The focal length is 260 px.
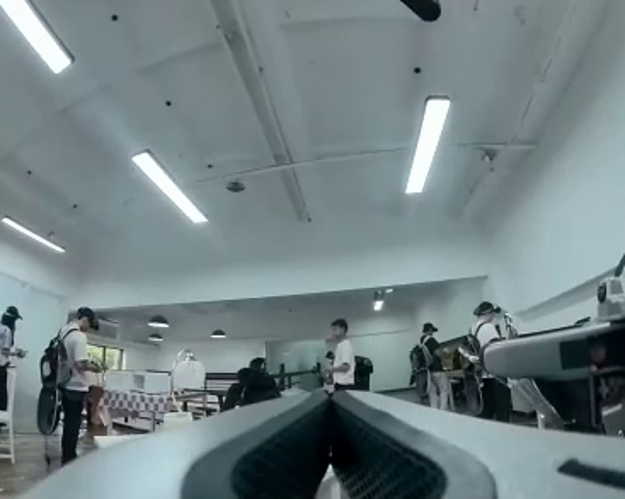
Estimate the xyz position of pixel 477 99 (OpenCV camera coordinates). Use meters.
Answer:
(1.718, -1.633, 2.233)

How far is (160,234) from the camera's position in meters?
4.629

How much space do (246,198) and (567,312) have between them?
463.5 centimetres

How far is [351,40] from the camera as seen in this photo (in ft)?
6.157

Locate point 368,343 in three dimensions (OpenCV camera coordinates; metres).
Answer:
(1.276, 2.145, 5.528)

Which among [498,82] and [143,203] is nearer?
[498,82]

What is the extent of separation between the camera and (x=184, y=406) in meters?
3.323

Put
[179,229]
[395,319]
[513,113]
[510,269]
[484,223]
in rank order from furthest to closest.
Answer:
1. [395,319]
2. [179,229]
3. [484,223]
4. [510,269]
5. [513,113]

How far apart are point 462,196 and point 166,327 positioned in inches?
285.88

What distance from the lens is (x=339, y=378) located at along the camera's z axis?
10.494 ft

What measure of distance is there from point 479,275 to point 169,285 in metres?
5.079

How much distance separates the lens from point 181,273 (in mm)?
4220

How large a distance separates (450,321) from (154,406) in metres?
5.353

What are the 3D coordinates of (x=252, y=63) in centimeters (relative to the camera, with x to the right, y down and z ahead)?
(-51.0, -155.5, 189.8)

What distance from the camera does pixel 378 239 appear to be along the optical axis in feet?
12.808

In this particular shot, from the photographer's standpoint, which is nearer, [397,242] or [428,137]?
[428,137]

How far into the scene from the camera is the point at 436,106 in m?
1.756

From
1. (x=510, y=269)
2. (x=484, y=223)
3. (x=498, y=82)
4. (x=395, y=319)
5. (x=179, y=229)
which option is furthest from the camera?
(x=395, y=319)

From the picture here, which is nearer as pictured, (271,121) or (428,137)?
(428,137)

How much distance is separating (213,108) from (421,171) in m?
2.296

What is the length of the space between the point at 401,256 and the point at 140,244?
483.6cm

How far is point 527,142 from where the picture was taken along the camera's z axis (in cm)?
240.8

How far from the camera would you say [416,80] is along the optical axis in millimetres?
2166
